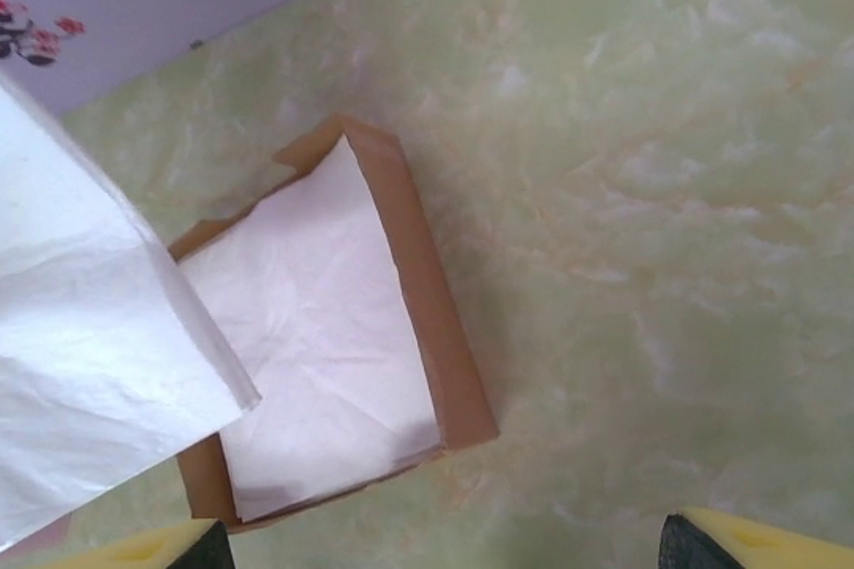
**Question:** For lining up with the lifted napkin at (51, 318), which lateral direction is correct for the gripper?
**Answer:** left

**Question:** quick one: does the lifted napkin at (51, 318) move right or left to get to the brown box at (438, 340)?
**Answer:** right

